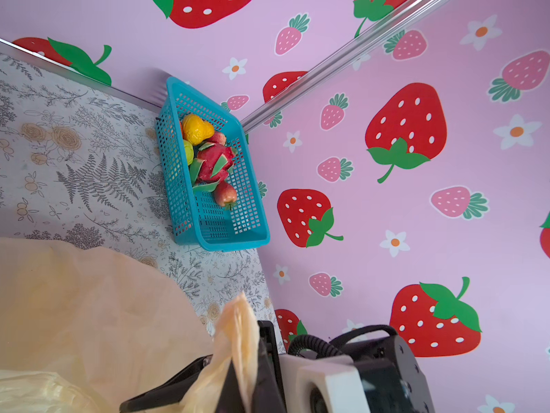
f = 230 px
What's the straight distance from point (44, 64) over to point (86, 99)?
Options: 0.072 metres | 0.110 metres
0.072 metres
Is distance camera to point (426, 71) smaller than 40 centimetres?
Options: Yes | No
No
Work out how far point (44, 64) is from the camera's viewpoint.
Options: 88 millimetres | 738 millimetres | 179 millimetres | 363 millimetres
363 millimetres
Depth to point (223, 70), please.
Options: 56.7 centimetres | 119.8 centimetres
56.7 centimetres
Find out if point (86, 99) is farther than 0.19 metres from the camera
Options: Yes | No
Yes
